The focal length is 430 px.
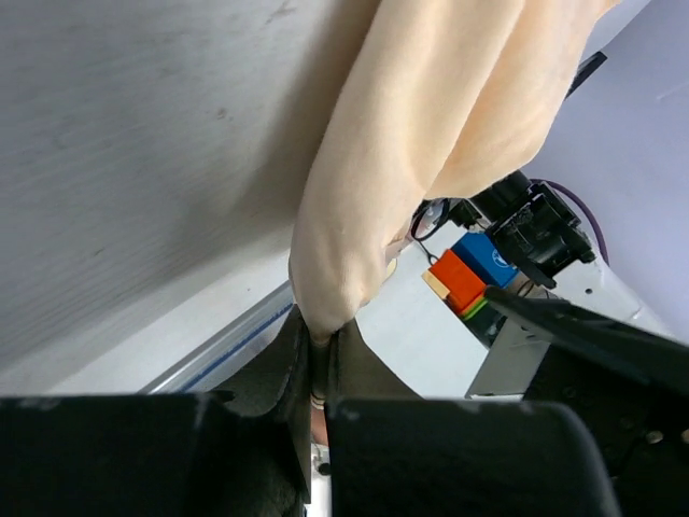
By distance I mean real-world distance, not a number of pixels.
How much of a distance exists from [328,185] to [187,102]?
4.2 cm

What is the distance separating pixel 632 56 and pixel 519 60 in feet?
2.10

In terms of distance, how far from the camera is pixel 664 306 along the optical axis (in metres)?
0.71

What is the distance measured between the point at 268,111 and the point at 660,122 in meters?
0.71

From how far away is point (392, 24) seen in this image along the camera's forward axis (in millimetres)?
82

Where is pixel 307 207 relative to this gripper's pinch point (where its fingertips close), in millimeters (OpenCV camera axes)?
(-4, -32, -40)

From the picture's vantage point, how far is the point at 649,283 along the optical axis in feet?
2.33

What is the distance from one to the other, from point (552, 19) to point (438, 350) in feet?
9.43

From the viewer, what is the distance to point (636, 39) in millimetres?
565

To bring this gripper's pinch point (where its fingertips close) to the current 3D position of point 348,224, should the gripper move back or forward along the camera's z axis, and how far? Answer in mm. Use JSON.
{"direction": "back", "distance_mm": 43}

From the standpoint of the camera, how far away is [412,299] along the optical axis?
2.86 meters

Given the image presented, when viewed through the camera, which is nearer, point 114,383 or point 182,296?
point 182,296

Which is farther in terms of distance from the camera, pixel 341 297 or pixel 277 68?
pixel 341 297

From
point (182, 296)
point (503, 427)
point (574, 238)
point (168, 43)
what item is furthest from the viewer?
point (574, 238)

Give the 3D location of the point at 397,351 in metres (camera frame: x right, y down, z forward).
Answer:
(0.361, 0.573, 2.755)

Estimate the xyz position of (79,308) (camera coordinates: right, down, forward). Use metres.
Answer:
(-0.060, 0.010, 0.095)

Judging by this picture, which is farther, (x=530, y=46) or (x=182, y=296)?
(x=182, y=296)

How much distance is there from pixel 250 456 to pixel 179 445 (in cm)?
1.9

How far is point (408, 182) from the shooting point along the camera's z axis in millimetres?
109

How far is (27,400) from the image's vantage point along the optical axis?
0.109 feet

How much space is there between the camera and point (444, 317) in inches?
114.03

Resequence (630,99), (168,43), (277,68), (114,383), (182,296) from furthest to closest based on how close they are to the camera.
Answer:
(630,99), (114,383), (182,296), (277,68), (168,43)

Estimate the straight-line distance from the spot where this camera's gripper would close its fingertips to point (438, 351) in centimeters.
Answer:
282.1

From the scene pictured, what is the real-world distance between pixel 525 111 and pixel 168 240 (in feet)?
0.33

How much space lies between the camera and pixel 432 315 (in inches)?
113.17

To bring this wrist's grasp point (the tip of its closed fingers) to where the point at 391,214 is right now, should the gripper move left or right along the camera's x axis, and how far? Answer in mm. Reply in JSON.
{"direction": "right", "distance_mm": 18}

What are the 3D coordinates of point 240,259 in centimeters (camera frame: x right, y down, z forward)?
(-3.7, -0.2, 15.4)
